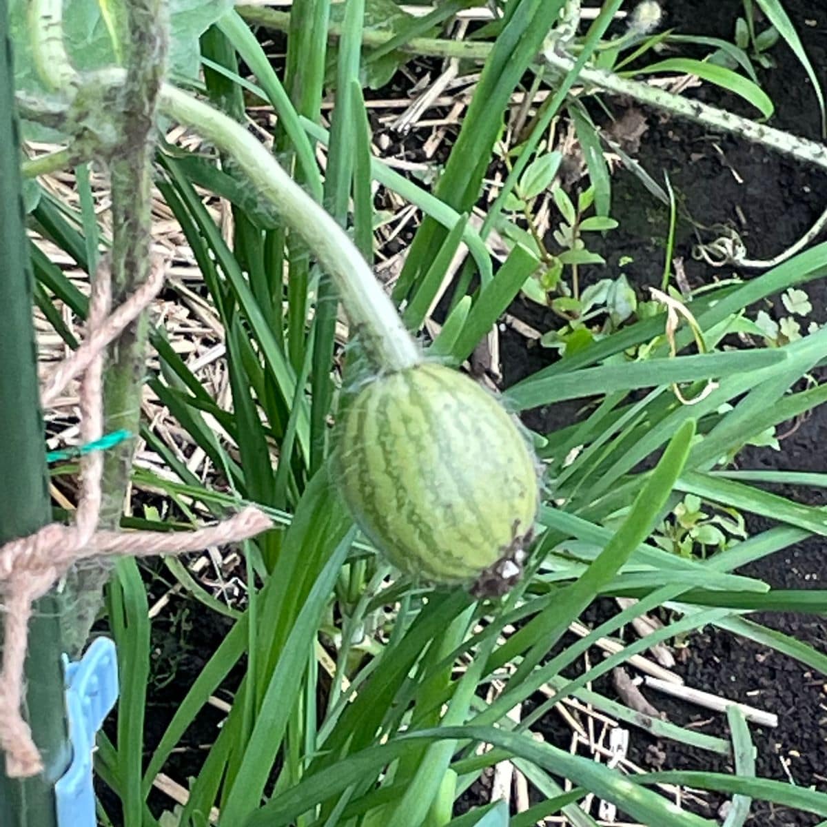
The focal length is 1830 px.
Can the hand, opened 0.6 inches, get around the small watermelon fruit seen at (x=439, y=477)? Write 1 for yes and 0 for no.
=> 0
Which would the camera see as farther away: the green plant stem seen at (x=306, y=226) or the curled tendril seen at (x=721, y=249)?
=> the curled tendril
I'm wondering whether the curled tendril seen at (x=721, y=249) is less wide than 1 inch. Write 1 for yes and 0 for no.
=> 1
What's the depth of the small watermelon fruit seen at (x=439, y=477) in this frame (inches)? No need to be exact.
=> 12 inches.
